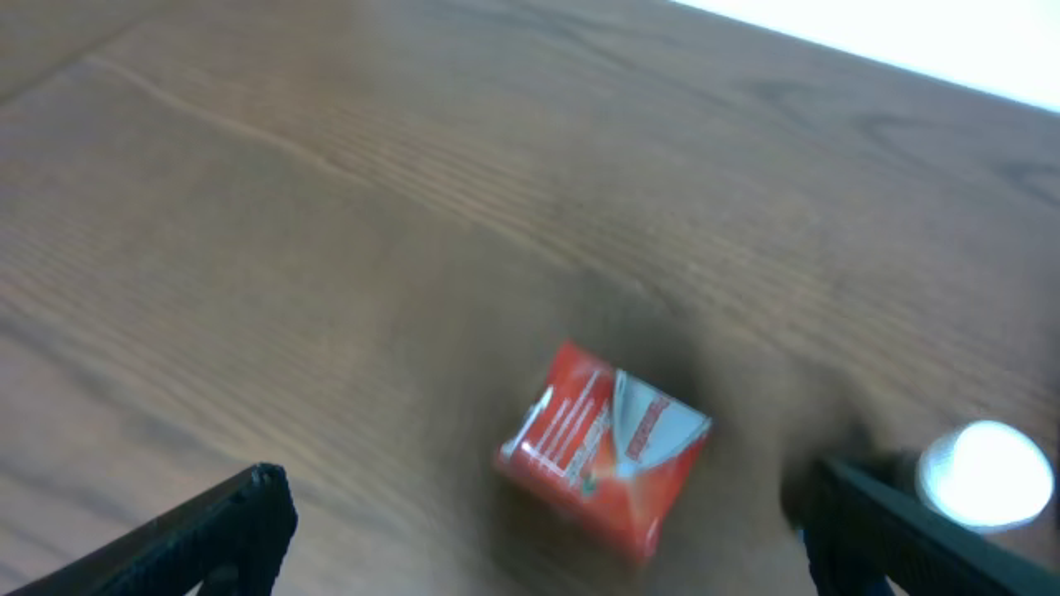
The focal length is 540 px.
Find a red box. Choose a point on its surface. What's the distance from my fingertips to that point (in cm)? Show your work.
Where the fingertips would meet: at (528, 488), depth ~ 9.5 cm
Red box: at (605, 446), depth ~ 25.0 cm
Ahead = object depth - fingertip depth = 25.0 - 9.5 = 15.5 cm
Right of the fingertips ~ 3.4 cm
Down from the fingertips ~ 3.5 cm
Straight-line distance = sqrt(ahead**2 + right**2 + down**2) = sqrt(15.5**2 + 3.4**2 + 3.5**2) = 16.2 cm
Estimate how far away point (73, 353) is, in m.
0.30
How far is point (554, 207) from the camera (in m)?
0.37
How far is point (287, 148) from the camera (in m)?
0.39
